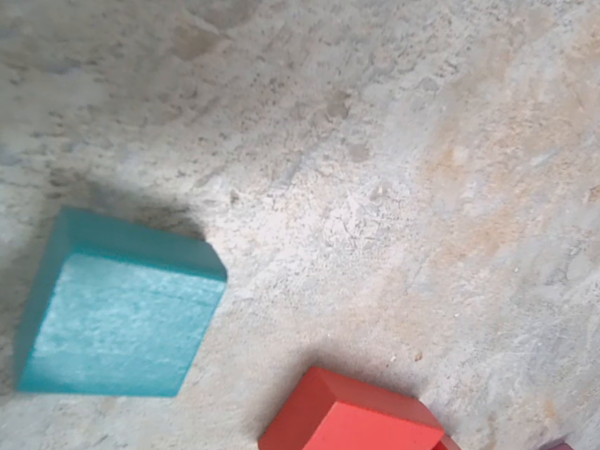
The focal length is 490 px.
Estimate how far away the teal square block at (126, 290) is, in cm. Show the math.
Actual span ~ 3.1 cm
Edge pixels: (99, 394), (143, 226)
Span in the image = sqrt((143 - 99)**2 + (394 - 226)**2) = 174 px
Depth = focal length * actual span / span in the image = 490 * 3.1 / 174 = 8.7 cm
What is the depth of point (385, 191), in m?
0.129
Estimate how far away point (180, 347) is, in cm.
9.9
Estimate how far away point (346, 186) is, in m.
0.122
